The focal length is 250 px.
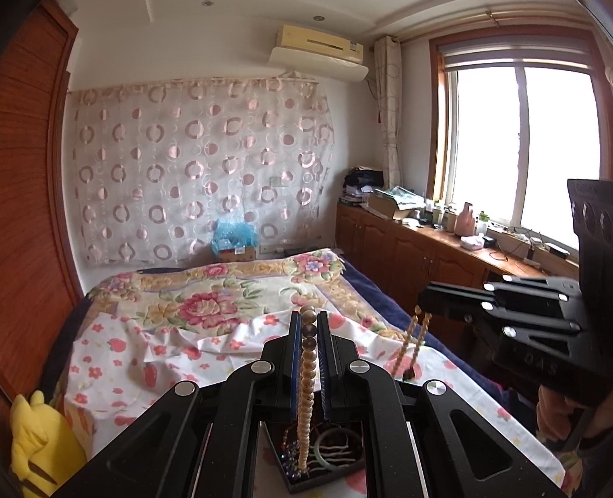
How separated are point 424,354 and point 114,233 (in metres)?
2.16

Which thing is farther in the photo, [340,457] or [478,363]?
[478,363]

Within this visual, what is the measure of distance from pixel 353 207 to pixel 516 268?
4.819 ft

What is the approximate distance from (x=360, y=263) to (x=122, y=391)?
194.6cm

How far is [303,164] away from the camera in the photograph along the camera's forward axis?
2.04 meters

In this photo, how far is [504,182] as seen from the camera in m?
1.29

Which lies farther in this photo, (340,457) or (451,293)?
(340,457)

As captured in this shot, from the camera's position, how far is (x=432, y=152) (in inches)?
66.84

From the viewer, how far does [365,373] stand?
73 millimetres

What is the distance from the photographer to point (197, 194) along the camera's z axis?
1.80 meters

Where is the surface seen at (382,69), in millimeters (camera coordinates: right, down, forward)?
(674, -1630, 1732)

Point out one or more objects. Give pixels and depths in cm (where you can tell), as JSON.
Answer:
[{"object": "green bangle", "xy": [339, 446]}, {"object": "pearl necklace", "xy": [306, 386]}, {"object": "black jewelry tray", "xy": [310, 476]}, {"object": "yellow plush toy", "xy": [36, 446]}, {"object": "strawberry-print sheet", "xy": [181, 370], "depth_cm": 60.1}, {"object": "floral quilt", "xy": [213, 297], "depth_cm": 110.1}]

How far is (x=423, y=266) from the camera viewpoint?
1.49 metres

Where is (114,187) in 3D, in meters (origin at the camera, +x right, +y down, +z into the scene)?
(-1.491, -0.492, 1.460)

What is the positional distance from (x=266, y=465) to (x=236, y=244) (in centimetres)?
181.7

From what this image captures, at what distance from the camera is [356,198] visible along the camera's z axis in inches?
85.14

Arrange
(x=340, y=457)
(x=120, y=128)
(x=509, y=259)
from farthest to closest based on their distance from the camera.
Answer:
1. (x=120, y=128)
2. (x=509, y=259)
3. (x=340, y=457)

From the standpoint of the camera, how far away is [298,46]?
1.48 metres
